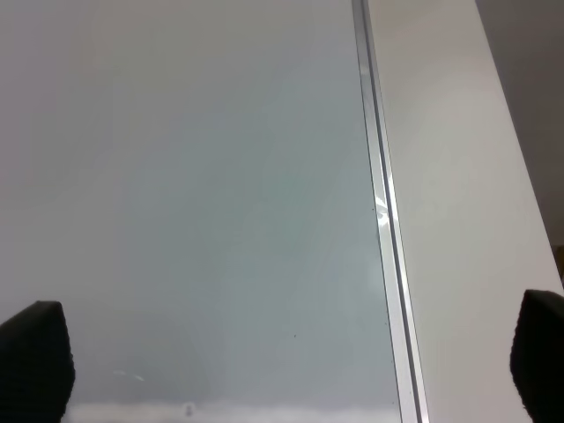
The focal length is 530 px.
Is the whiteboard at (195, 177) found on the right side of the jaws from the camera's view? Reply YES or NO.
NO
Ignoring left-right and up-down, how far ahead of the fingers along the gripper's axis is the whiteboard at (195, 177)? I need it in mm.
That'd be 323 mm.
